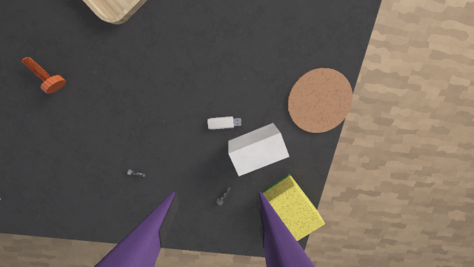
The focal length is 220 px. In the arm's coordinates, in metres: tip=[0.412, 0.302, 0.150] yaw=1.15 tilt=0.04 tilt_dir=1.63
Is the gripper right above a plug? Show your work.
Plug: pixel (224, 122)
Going straight down, the gripper lands at: (224, 111)
Error right in the image ≈ 0.000 m
Error up in the image ≈ -0.014 m
Image right, in the arm's axes = (cos(yaw), sin(yaw)) = (cos(1.15), sin(1.15)) = (0.408, 0.913)
Image up, in the arm's axes = (-sin(yaw), cos(yaw)) = (-0.913, 0.408)
Move = error right × image right + error up × image up = 0.000 × (0.408, 0.913) + (-0.014) × (-0.913, 0.408) = (0.013, -0.006) m
New position = tip + move = (0.412, 0.302) + (0.013, -0.006) = (0.425, 0.296) m
Distance to move = √(0.013² + (-0.006)²) = 0.014 m
Lined up (within 0.02 m)? 0.014 < 0.02, so yes
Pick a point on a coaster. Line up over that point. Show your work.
Coaster: pixel (320, 100)
Going straight down, the gripper lands at: (224, 111)
Error right in the image ≈ 0.148 m
Error up in the image ≈ 0.018 m
Image right, in the arm's axes = (cos(yaw), sin(yaw)) = (cos(1.15), sin(1.15)) = (0.408, 0.913)
Image up, in the arm's axes = (-sin(yaw), cos(yaw)) = (-0.913, 0.408)
Move = error right × image right + error up × image up = 0.148 × (0.408, 0.913) + 0.018 × (-0.913, 0.408) = (0.044, 0.142) m
New position = tip + move = (0.412, 0.302) + (0.044, 0.142) = (0.456, 0.444) m
Distance to move = √(0.044² + 0.142²) = 0.149 m
Lined up before moving (within 0.02 m)? 0.149 ≥ 0.02, so no
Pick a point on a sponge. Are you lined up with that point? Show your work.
Sponge: pixel (293, 207)
Going straight down, the gripper lands at: (224, 111)
Error right in the image ≈ 0.109 m
Error up in the image ≈ -0.146 m
Image right, in the arm's axes = (cos(yaw), sin(yaw)) = (cos(1.15), sin(1.15)) = (0.408, 0.913)
Image up, in the arm's axes = (-sin(yaw), cos(yaw)) = (-0.913, 0.408)
Move = error right × image right + error up × image up = 0.109 × (0.408, 0.913) + (-0.146) × (-0.913, 0.408) = (0.178, 0.040) m
New position = tip + move = (0.412, 0.302) + (0.178, 0.040) = (0.590, 0.342) m
Distance to move = √(0.178² + 0.040²) = 0.182 m
Lined up (within 0.02 m)? 0.182 ≥ 0.02, so no
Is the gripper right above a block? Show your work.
Block: pixel (257, 149)
Going straight down, the gripper lands at: (224, 111)
Error right in the image ≈ 0.046 m
Error up in the image ≈ -0.042 m
Image right, in the arm's axes = (cos(yaw), sin(yaw)) = (cos(1.15), sin(1.15)) = (0.408, 0.913)
Image up, in the arm's axes = (-sin(yaw), cos(yaw)) = (-0.913, 0.408)
Move = error right × image right + error up × image up = 0.046 × (0.408, 0.913) + (-0.042) × (-0.913, 0.408) = (0.057, 0.025) m
New position = tip + move = (0.412, 0.302) + (0.057, 0.025) = (0.469, 0.327) m
Distance to move = √(0.057² + 0.025²) = 0.062 m
Lined up (within 0.02 m)? 0.062 ≥ 0.02, so no
